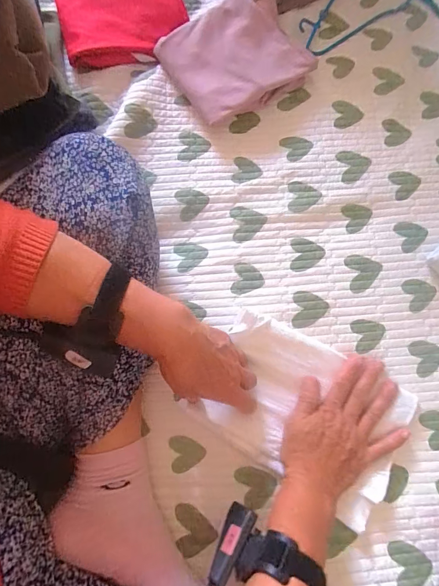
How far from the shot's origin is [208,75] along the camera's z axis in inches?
18.62

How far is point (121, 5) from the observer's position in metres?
0.487

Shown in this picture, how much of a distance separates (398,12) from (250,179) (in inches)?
15.35

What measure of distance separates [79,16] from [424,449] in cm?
75.2

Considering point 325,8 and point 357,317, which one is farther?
point 325,8

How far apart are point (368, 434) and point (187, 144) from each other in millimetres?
447

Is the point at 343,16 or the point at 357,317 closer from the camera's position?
the point at 357,317

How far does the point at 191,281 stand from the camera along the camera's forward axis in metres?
0.454

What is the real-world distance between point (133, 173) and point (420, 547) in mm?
528

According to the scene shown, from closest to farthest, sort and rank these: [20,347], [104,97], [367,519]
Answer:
[20,347] → [367,519] → [104,97]

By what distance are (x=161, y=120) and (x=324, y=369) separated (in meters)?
0.412

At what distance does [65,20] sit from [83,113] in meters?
0.163

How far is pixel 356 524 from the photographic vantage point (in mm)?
389

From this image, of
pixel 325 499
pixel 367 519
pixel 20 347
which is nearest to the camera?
pixel 20 347

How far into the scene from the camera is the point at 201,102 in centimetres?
47.0

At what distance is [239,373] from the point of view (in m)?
0.378

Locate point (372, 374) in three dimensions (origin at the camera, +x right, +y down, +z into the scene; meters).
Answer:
(0.191, 0.102, 0.436)

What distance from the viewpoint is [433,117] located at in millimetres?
517

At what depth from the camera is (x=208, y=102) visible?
18.39 inches

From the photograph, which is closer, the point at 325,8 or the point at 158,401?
the point at 158,401

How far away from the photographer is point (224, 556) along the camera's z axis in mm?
336

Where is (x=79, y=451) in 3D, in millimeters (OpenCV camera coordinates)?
(-153, 172, 377)

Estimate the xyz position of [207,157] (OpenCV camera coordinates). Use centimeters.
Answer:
(-1.8, -19.4, 48.1)
